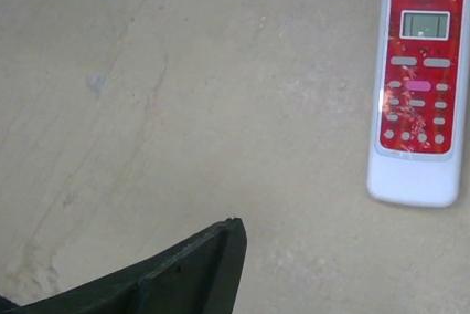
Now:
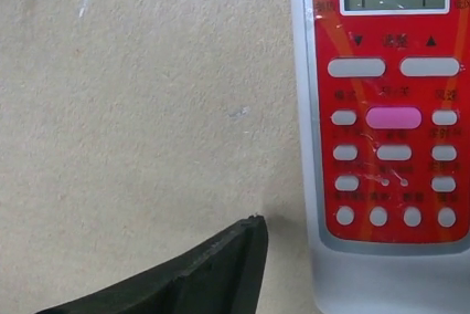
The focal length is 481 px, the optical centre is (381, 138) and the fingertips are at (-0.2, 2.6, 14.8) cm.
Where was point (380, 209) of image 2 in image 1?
[406, 133]
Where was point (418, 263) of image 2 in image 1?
[424, 165]
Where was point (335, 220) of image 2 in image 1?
[384, 136]
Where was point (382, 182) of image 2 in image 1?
[409, 118]
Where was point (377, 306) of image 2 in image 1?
[401, 190]
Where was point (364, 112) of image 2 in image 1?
[405, 82]
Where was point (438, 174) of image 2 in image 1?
[437, 115]
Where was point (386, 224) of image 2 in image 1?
[409, 141]
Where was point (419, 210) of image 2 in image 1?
[426, 135]
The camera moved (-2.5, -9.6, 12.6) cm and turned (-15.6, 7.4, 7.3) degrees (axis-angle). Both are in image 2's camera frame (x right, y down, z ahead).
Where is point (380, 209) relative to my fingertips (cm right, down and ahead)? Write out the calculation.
Same point in image 1: (406, 133)
Lens distortion: small
With the camera's turn undone = (406, 133) rotated by (15.6, -7.4, -7.3) degrees = (334, -1)
Parallax in y = -1 - 209 = -210 px
Pixels from centre = -1 - 138 = -139 px
Depth = (focal length * move down - pixels from centre * move ahead) / parallax = (481 * (-9.6) - (-139) * 12.6) / (-210) = (-4617.6 - (-1751.4)) / (-210) = -2866.2 / (-210) = 13.6 cm
Right of the camera = (x - centre x) * depth / focal length = (380 - 381) * 13.6 / 481 = 0.0 cm
Down from the camera = (y - centre y) * depth / focal length = (209 - 138) * 13.6 / 481 = 2.0 cm
From the fingertips = (right, down, depth) - fingertips = (0.0, 2.0, 13.6) - (-0.2, 2.6, 14.8) = (0.2, -0.6, -1.2) cm
Between the fingers? maybe
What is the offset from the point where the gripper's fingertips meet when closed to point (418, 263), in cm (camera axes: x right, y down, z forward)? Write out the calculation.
Same point in image 1: (424, 165)
Lens distortion: small
With the camera's turn undone = (424, 165) rotated by (15.6, -7.4, -7.3) degrees = (356, 31)
Parallax in y = 31 - 263 = -232 px
Pixels from centre = 31 - 138 = -107 px
Depth = (focal length * move down - pixels from centre * move ahead) / parallax = (481 * (-9.6) - (-107) * 12.6) / (-232) = (-4617.6 - (-1348.2)) / (-232) = -3269.4 / (-232) = 14.1 cm
Right of the camera = (x - centre x) * depth / focal length = (418 - 381) * 14.1 / 481 = 1.1 cm
Down from the camera = (y - centre y) * depth / focal length = (263 - 138) * 14.1 / 481 = 3.7 cm
From the fingertips = (right, down, depth) - fingertips = (1.1, 3.7, 14.1) - (-0.2, 2.6, 14.8) = (1.3, 1.1, -0.7) cm
Between the fingers? yes
